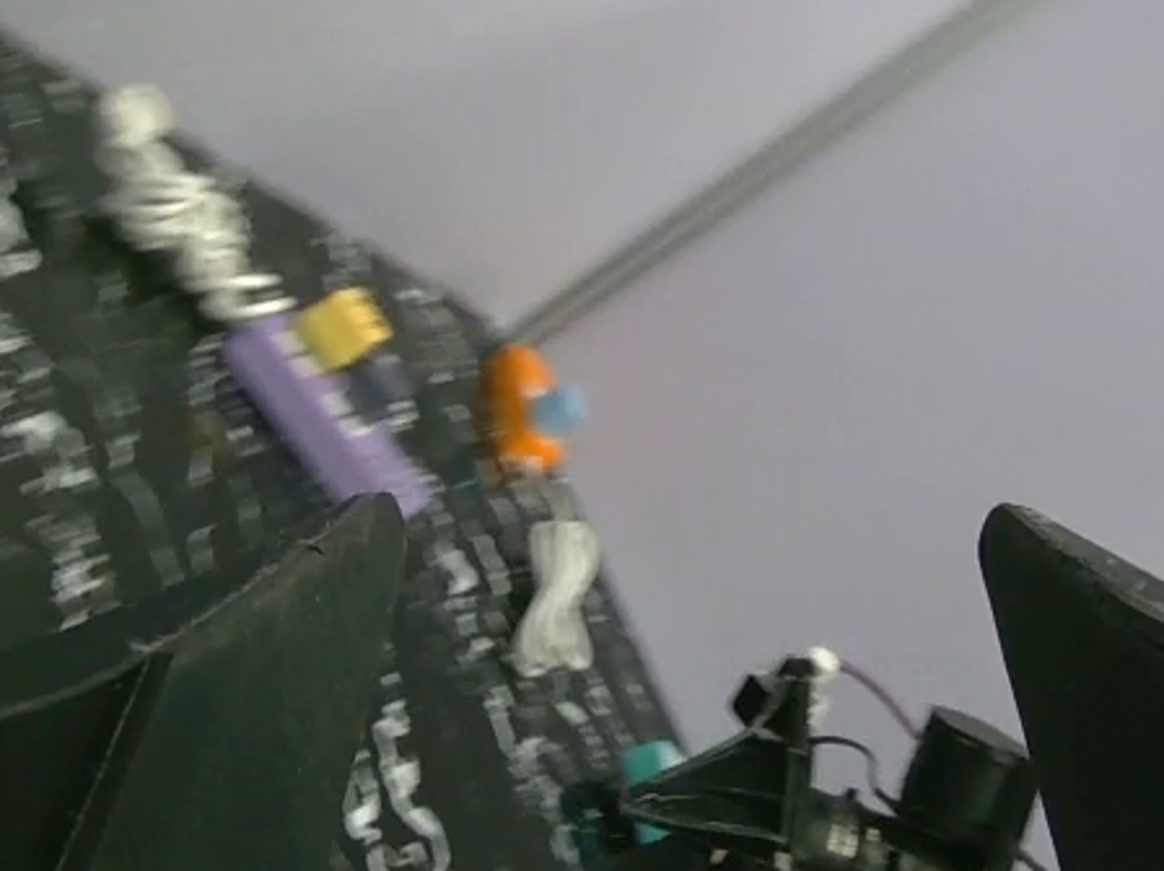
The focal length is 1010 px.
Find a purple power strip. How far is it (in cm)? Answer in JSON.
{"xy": [353, 460], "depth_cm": 64.9}
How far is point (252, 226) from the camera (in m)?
0.766
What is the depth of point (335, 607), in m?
0.121
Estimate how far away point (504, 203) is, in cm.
98.0
